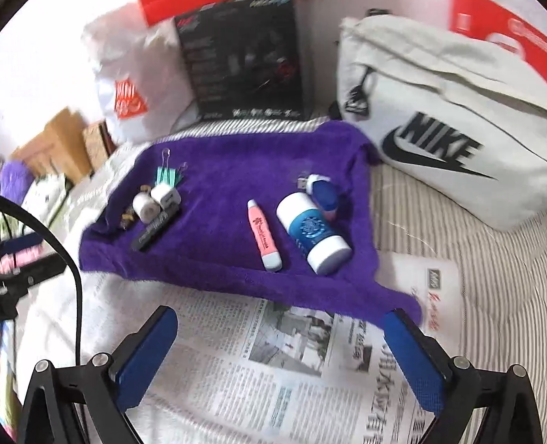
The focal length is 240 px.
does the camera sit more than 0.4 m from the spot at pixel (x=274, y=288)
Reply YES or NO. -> NO
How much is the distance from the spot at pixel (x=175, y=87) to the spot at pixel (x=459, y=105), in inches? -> approx. 17.5 in
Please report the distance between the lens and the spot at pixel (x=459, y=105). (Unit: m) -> approx. 0.179 m
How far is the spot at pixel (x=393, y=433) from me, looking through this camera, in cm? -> approx. 11.1 cm
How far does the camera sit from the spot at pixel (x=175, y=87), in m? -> approx. 0.380 m
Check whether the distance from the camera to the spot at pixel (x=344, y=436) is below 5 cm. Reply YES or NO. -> NO
